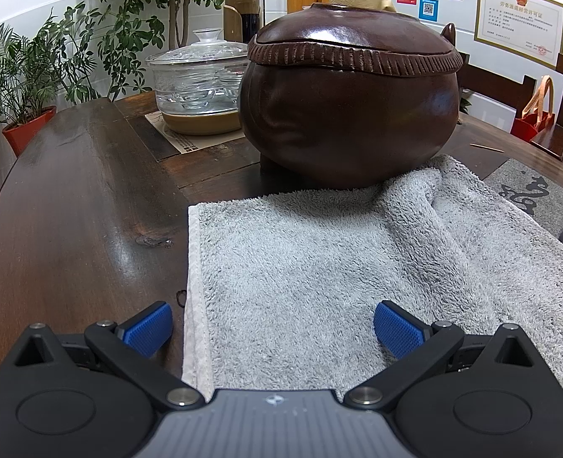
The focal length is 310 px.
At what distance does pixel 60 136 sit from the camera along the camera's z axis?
0.409 meters

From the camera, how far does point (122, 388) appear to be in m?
0.056

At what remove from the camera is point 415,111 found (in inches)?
7.20

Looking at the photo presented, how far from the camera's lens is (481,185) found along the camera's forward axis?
0.814ft

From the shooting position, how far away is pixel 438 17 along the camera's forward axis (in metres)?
1.120

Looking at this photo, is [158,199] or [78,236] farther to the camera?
[158,199]

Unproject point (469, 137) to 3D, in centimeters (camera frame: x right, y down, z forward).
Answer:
(28.3, -13.7, 39.4)

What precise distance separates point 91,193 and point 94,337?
9.14 inches

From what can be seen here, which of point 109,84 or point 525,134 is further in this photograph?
point 109,84

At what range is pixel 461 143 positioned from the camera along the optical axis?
1.205ft

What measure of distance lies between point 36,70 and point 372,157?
1.831 metres

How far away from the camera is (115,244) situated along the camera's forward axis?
0.203m

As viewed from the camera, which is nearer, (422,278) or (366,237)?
(422,278)

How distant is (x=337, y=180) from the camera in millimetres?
215

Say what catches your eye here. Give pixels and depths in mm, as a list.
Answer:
- brown lidded pot (348, 107): 173 mm
- grey towel (310, 270): 176 mm

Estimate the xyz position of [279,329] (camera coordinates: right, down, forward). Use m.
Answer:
(-0.001, 0.047, 0.143)

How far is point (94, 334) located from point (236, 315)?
0.078m

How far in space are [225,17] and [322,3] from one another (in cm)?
30.9
